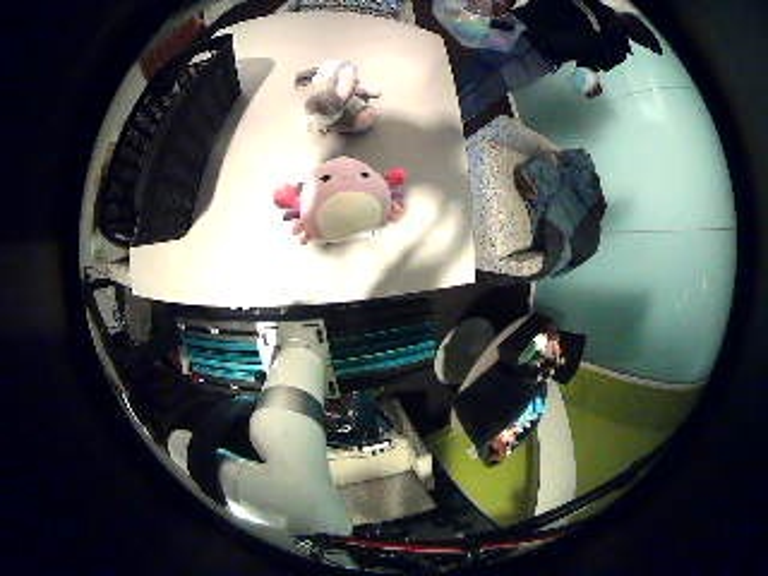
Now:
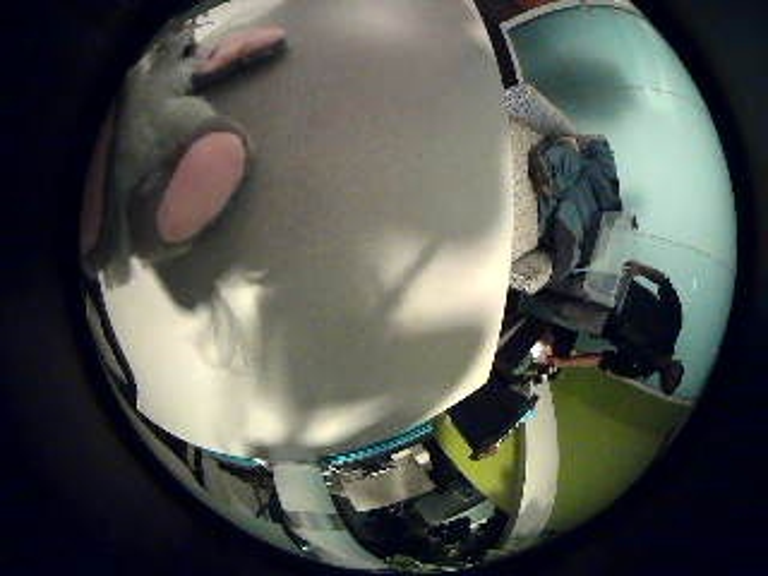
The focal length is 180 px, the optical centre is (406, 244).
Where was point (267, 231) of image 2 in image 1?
[375, 141]
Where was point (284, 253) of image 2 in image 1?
[379, 148]
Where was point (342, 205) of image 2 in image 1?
[398, 140]
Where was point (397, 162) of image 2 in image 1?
[414, 133]
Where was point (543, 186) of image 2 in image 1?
[528, 193]
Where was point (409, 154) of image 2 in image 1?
[418, 132]
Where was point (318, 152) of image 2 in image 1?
[392, 126]
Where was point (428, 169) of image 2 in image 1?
[425, 137]
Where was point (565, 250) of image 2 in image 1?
[554, 244]
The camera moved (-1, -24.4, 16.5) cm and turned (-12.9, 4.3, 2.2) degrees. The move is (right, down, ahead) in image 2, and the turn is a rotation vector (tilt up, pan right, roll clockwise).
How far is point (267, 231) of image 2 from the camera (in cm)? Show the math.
In image 1: (375, 141)
Lens distortion: too large to triangulate
Estimated depth ≈ 8.3 cm
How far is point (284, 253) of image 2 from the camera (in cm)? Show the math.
In image 1: (379, 148)
Lens distortion: too large to triangulate
Estimated depth ≈ 8.9 cm
